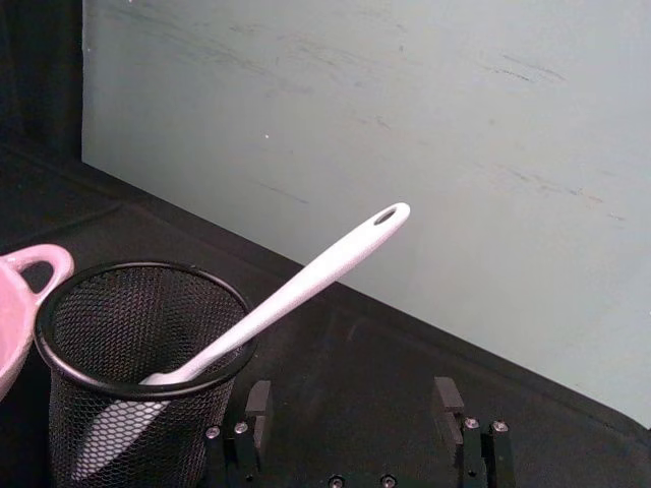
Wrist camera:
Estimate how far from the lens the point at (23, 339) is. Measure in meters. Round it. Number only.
0.20
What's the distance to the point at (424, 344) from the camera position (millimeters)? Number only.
395
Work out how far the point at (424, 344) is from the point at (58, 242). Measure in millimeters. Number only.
355
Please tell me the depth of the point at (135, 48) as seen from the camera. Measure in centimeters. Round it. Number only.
76
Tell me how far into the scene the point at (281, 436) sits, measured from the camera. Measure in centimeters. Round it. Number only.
27
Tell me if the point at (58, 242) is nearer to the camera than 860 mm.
yes
